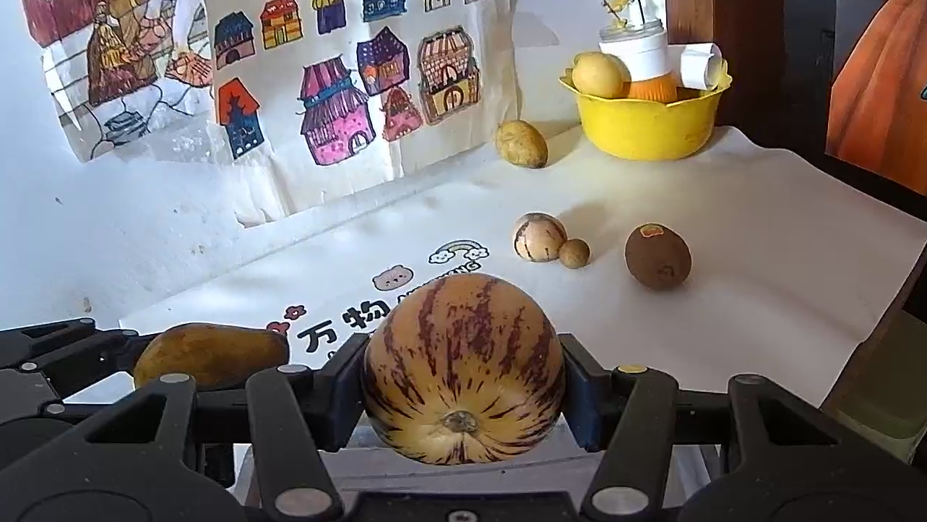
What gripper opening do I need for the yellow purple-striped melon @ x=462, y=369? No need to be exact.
It measures about 0.04 metres.

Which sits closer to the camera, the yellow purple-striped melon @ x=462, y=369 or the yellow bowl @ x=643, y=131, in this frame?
The yellow purple-striped melon is closest.

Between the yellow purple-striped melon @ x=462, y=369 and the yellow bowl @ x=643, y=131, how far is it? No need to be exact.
Somewhere around 0.54 metres.

